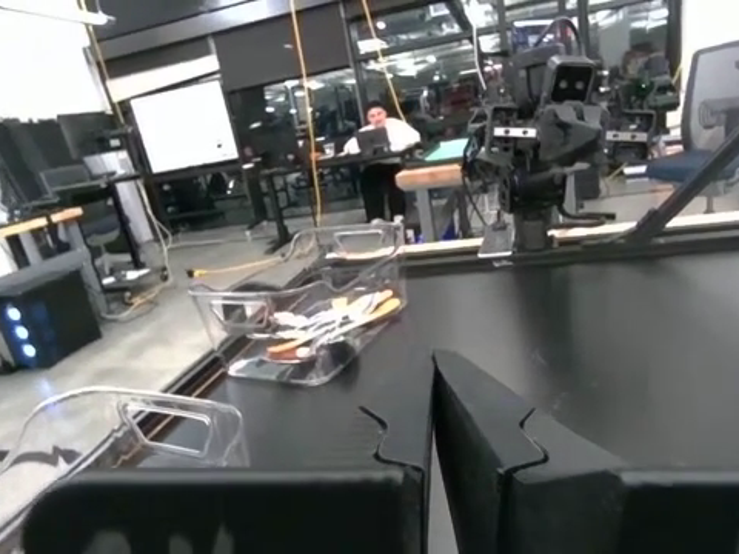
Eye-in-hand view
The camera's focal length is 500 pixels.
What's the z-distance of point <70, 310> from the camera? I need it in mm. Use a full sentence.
The depth of point <70, 310> is 3208 mm.
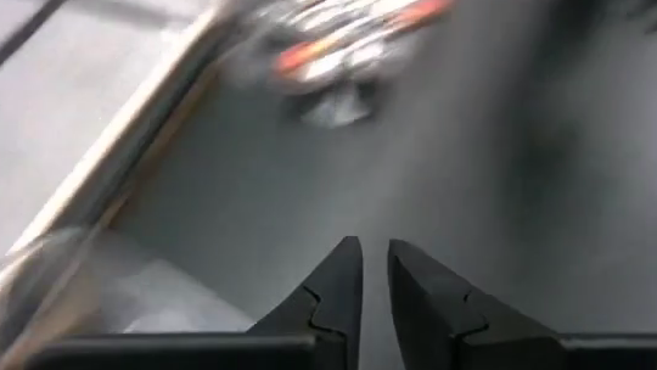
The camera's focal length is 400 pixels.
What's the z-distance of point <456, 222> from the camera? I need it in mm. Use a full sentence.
The depth of point <456, 222> is 292 mm.
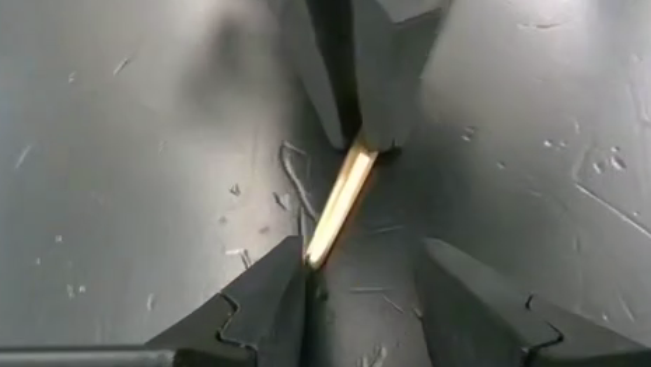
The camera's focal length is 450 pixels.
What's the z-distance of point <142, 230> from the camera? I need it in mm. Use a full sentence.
The depth of point <142, 230> is 115 mm.
